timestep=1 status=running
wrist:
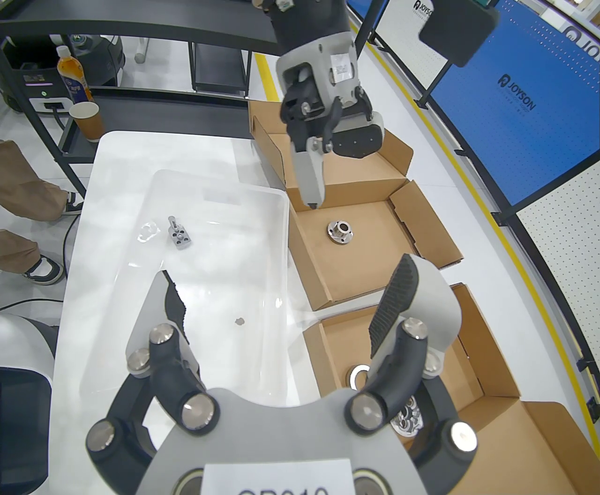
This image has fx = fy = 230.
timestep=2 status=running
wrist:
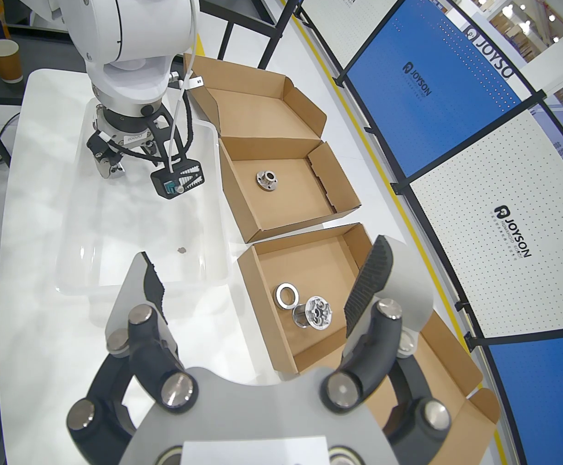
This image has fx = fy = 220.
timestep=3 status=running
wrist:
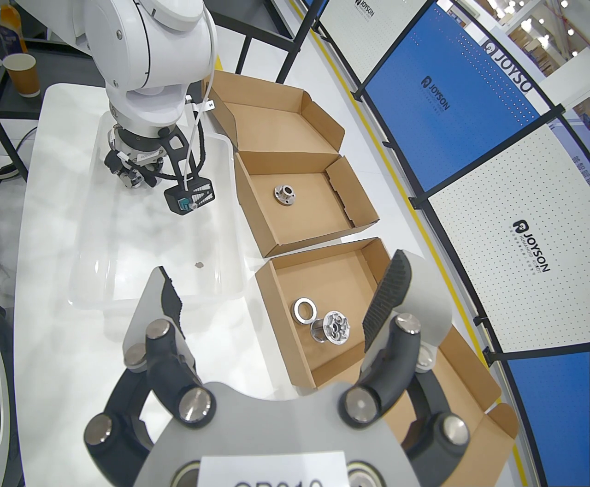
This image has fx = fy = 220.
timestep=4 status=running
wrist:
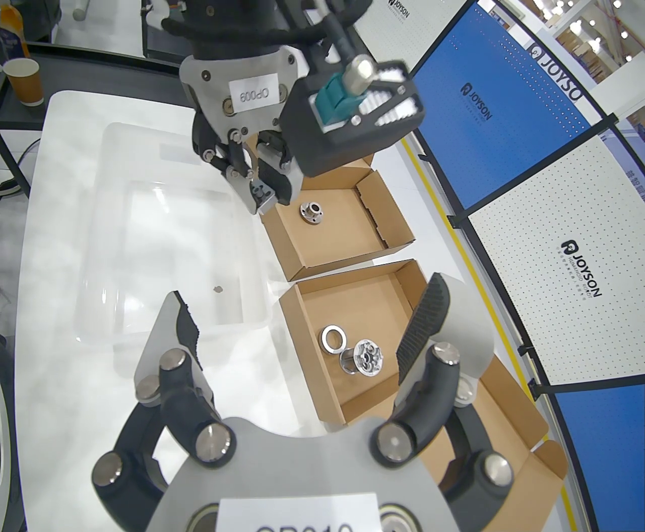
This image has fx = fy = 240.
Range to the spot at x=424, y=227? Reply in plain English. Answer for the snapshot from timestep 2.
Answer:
Estimated at 152.5 cm.
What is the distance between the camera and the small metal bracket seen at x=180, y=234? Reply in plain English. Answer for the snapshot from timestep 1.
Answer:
The depth is 36.4 cm.
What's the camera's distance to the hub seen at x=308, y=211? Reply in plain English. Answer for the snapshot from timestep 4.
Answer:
Looks like 52.6 cm.
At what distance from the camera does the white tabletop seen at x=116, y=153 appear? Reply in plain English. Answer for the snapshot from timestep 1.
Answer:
Roughly 41.0 cm.
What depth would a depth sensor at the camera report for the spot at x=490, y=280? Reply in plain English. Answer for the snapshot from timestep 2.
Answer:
Approximately 129.9 cm.
